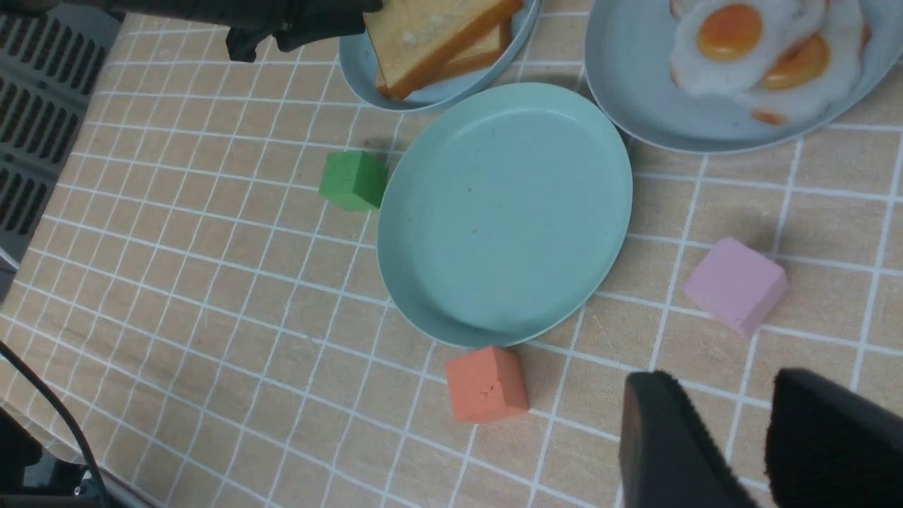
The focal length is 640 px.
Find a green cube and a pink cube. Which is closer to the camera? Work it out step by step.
Green cube: pixel (355, 173), depth ≈ 47.4 cm
Pink cube: pixel (735, 286), depth ≈ 32.0 cm
Comparison: 32.0 < 47.4
Closer to the camera: pink cube
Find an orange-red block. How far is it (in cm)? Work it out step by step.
Location: (487, 394)
Edge pixels: (449, 393), (521, 377)
Size in the image = sqrt((521 - 449)^2 + (393 - 377)^2) = 74 px
True size ≈ 4.5 cm
Distance from the camera = focal length * true size / size in the image = 640 * 4.5 / 74 = 38.9 cm
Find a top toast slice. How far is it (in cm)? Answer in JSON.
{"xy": [421, 30], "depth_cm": 48.1}
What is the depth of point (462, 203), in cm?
45.7
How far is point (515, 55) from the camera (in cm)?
47.7
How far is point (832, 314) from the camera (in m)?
0.33
